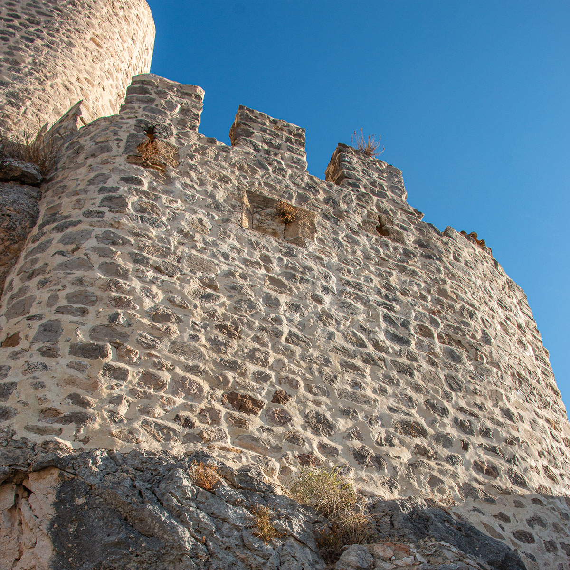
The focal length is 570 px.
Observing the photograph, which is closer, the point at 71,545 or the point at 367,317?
the point at 71,545

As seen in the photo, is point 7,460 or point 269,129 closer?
point 7,460

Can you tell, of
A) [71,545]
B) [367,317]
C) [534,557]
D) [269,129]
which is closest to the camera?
[71,545]

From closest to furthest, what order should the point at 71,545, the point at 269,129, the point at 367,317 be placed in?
the point at 71,545 → the point at 367,317 → the point at 269,129

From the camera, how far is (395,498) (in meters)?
3.60

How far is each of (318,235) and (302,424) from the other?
191cm

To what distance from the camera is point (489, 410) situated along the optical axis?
4.67 meters

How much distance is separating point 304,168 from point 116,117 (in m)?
1.78

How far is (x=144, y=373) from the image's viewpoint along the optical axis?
329cm

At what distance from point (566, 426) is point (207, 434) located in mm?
3889

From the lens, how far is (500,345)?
5.40m

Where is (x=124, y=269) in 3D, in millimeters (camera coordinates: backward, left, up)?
(-3699, 1049, 104)

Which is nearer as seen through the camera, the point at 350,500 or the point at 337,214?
the point at 350,500

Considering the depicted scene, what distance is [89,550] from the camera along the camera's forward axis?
2436mm

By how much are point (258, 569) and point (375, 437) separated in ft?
4.83

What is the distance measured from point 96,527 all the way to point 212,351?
53.0 inches

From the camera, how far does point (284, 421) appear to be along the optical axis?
356cm

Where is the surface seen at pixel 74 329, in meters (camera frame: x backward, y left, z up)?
(-3.29, 1.22, -0.26)

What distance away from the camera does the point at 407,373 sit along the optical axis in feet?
14.5

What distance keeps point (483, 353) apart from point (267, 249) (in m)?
2.21

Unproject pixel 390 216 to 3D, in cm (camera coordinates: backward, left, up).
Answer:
(-573, -107, 69)

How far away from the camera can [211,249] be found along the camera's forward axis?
4207 millimetres

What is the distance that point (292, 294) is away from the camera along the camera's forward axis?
14.3 ft
